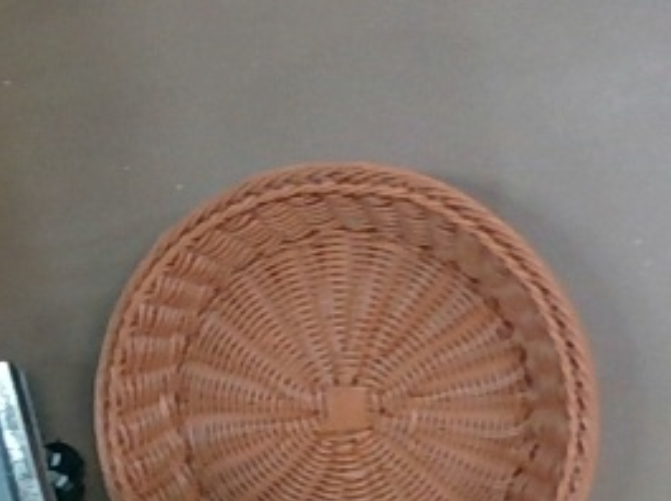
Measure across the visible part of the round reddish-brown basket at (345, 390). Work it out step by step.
Actual span ≈ 28.9 cm
Edges: (97, 414), (596, 414)
Span in pixels = 596 - 97 = 499 px
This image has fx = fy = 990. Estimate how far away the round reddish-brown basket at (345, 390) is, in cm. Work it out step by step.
Depth = focal length × actual span / span in pixels = 990 × 28.9 / 499 = 57.3 cm
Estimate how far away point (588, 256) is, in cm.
59.5
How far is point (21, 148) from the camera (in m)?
0.621
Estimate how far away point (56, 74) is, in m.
0.614
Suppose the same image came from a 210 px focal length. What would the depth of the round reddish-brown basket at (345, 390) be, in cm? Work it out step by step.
Depth = focal length × actual span / span in pixels = 210 × 28.9 / 499 = 12.2 cm
